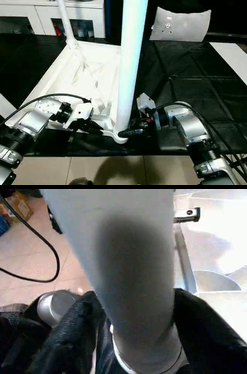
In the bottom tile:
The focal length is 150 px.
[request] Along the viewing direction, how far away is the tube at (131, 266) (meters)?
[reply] 0.060m
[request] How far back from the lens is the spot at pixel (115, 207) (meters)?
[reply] 0.049m
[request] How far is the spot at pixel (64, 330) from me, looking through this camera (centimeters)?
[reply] 6.9cm
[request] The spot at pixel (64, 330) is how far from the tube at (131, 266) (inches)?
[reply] 1.7in
